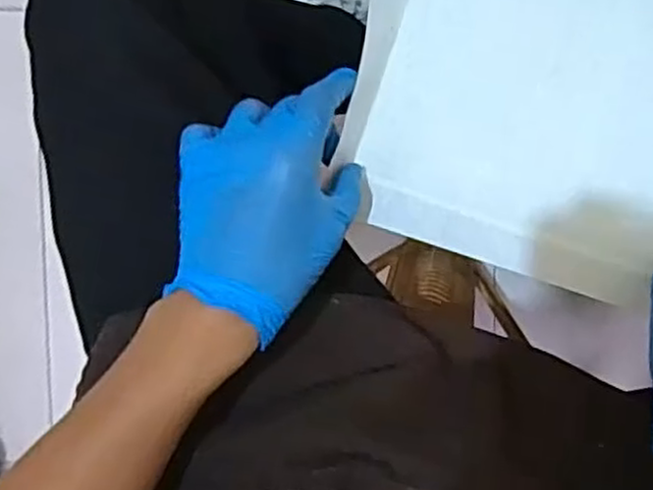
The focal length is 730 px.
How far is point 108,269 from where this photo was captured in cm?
51.8

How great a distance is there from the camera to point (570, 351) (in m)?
0.881

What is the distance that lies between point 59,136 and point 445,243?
0.259 meters

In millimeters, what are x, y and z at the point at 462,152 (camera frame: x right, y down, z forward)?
(94, -63, 489)

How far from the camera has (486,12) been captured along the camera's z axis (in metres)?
0.482

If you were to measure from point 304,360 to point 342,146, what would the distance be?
0.132 m

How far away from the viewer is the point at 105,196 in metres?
0.517

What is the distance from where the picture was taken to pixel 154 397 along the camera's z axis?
382mm

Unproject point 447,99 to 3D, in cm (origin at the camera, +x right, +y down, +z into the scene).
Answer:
(8.4, -9.9, 48.8)

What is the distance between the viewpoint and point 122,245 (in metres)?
0.518

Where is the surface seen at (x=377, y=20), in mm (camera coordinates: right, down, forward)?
(35, -143, 464)

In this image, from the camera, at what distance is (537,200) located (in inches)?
18.90

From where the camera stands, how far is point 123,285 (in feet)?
1.693

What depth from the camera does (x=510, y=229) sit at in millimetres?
481
